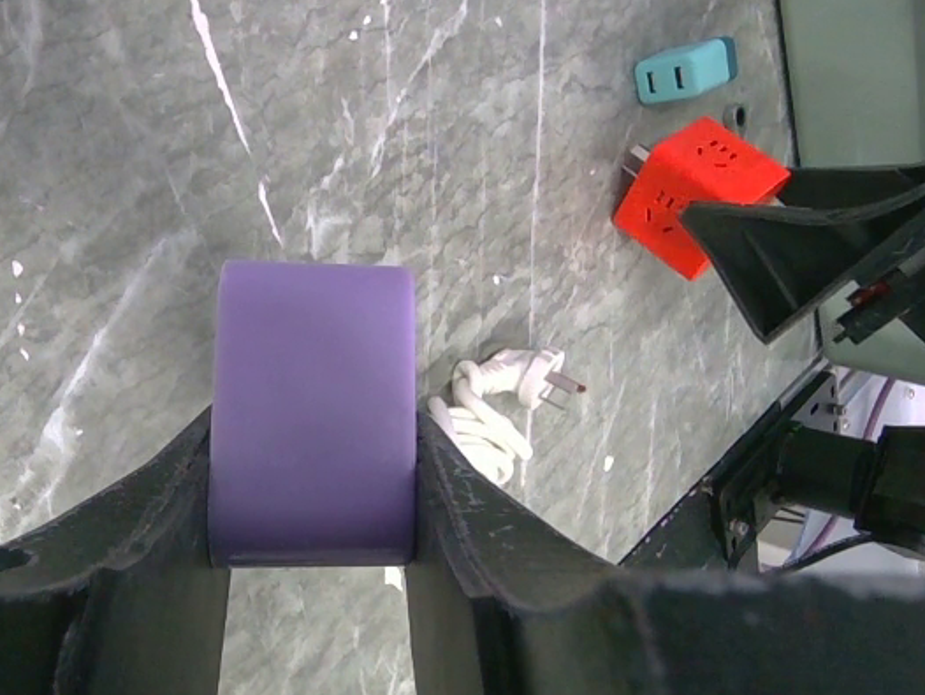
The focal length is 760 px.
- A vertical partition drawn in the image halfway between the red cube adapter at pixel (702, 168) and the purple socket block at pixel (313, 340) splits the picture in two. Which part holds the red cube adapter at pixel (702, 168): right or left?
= right
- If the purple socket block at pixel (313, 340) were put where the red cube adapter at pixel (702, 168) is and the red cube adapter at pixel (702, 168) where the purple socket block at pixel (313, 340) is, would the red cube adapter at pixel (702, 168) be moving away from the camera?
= no
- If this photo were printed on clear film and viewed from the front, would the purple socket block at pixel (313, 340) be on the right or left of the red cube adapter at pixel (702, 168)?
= left
